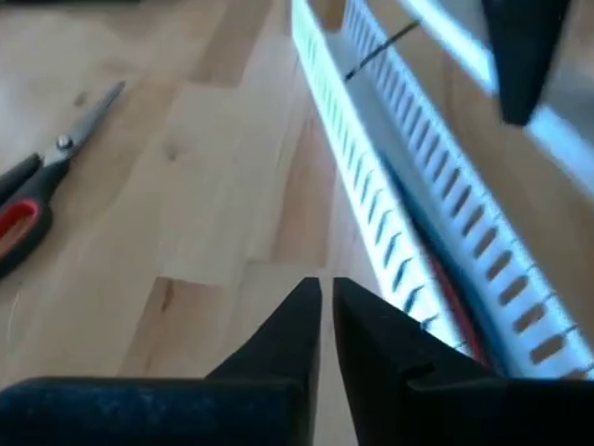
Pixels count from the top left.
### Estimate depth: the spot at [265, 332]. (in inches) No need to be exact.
approximately 3 inches

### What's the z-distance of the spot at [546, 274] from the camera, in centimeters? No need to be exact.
approximately 23 centimeters

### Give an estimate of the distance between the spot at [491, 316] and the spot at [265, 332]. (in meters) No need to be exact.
approximately 0.17 meters

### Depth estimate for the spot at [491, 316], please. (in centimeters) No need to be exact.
approximately 20 centimeters

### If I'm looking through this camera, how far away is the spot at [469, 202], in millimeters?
approximately 229 millimeters

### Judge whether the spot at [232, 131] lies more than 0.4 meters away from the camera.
no

